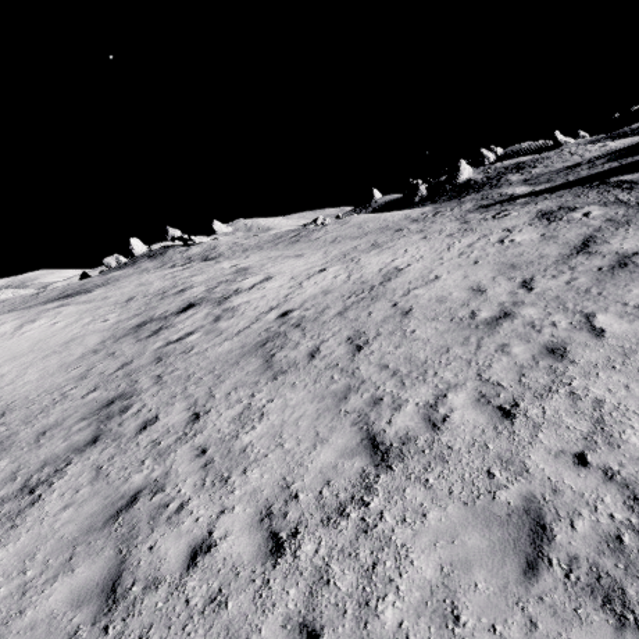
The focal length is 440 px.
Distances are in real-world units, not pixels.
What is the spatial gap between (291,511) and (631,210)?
57.4 feet

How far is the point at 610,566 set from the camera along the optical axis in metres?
4.47

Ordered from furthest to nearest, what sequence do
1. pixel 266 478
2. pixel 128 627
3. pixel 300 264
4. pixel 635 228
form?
pixel 300 264 → pixel 635 228 → pixel 266 478 → pixel 128 627

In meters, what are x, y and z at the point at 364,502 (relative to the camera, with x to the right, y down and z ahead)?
(0.61, 2.49, 5.88)

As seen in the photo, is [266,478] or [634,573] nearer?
[634,573]

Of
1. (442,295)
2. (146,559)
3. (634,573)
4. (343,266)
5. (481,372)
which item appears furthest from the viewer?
(343,266)

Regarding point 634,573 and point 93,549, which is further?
point 93,549

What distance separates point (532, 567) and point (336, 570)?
2083 millimetres

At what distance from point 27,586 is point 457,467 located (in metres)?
6.11

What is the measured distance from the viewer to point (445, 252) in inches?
689

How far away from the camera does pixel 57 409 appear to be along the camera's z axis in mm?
10589

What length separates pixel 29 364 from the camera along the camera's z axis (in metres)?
13.6

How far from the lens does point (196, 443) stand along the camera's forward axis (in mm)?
8047

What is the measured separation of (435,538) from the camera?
514 cm

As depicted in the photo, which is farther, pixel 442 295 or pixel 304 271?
pixel 304 271

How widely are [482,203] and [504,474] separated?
90.8ft

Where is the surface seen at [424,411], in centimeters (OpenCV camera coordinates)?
(178, 160, 760)

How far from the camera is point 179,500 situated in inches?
260

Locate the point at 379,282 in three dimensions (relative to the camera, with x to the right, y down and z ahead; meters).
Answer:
(2.02, -1.20, 15.41)

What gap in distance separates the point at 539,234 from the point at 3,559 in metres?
17.9

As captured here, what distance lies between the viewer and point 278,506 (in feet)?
20.0

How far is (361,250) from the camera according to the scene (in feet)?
73.6

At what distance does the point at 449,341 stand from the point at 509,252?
7.06 meters
